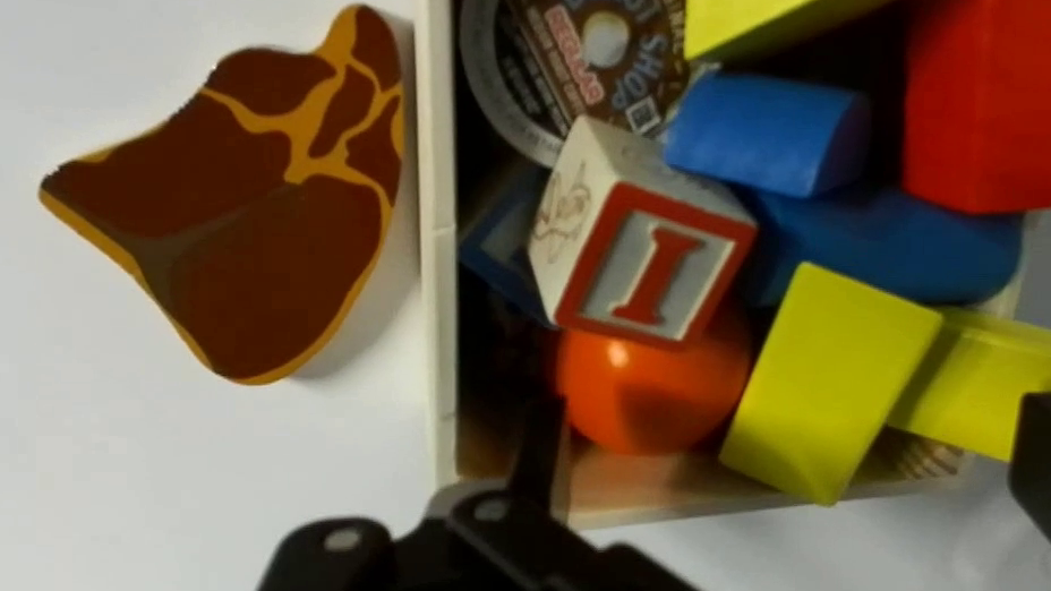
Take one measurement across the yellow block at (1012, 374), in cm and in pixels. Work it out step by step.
True span ≈ 2.9 cm
Edges: (992, 457), (1026, 323)
Span in the image = √((1026 − 992)² + (457 − 323)²) = 138 px
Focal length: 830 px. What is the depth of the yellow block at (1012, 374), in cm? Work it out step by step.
Depth = focal length × true span / span in the image = 830 × 2.9 / 138 = 17.4 cm
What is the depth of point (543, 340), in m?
0.206
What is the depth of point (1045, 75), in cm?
14.7
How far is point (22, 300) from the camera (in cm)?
19.0
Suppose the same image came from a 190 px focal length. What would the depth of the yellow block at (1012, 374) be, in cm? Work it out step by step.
Depth = focal length × true span / span in the image = 190 × 2.9 / 138 = 4.0 cm
